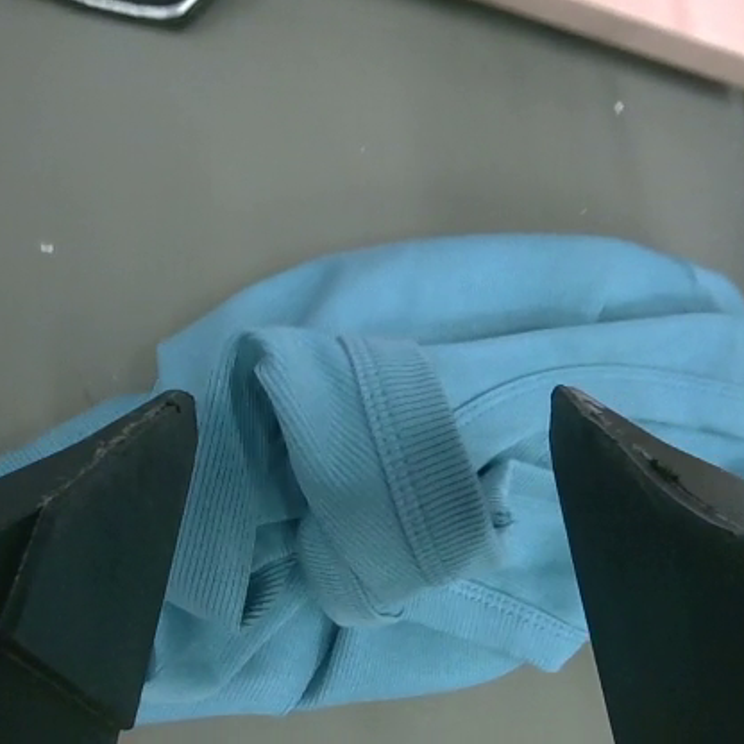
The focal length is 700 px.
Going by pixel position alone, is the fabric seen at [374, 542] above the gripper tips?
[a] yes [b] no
[b] no
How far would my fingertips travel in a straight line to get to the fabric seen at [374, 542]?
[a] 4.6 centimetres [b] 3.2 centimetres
[b] 3.2 centimetres
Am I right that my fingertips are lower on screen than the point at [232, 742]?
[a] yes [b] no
[b] no
